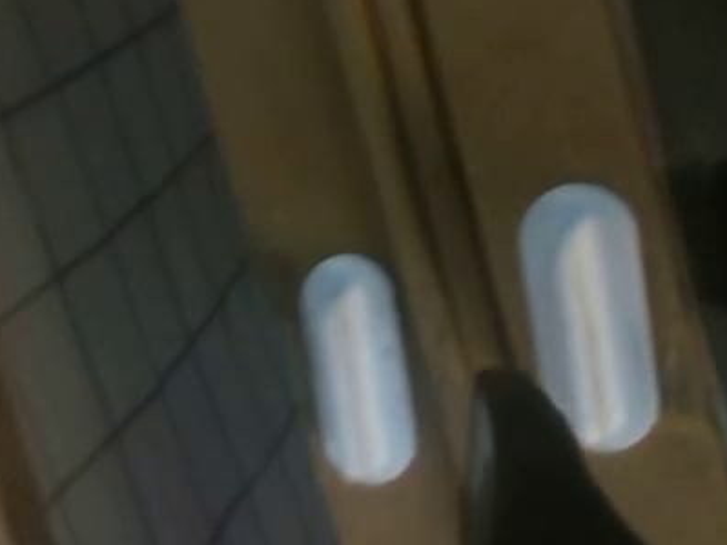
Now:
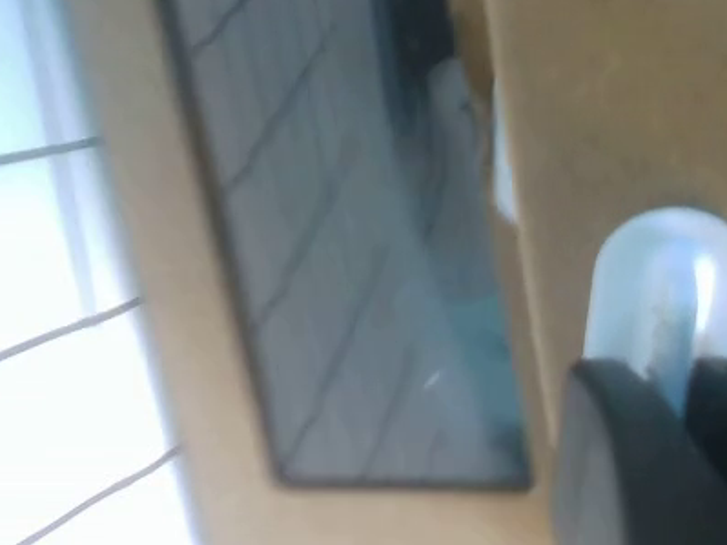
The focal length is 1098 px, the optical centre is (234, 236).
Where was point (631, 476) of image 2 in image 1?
on the gripper
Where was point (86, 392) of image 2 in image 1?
out of view
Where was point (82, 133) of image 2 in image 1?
out of view
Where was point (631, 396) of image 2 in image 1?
on the gripper
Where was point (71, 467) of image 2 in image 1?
out of view
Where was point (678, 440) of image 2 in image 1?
on the gripper
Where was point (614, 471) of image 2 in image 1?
on the gripper
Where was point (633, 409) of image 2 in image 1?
on the gripper
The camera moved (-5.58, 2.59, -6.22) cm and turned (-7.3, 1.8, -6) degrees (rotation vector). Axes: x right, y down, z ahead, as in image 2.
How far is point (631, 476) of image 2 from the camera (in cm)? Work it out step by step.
In image 1: it moves with the camera, so can't triangulate
Depth ~ 9.3 cm
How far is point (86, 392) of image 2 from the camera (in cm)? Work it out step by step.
In image 1: out of view, so can't triangulate
Depth ~ 32.0 cm
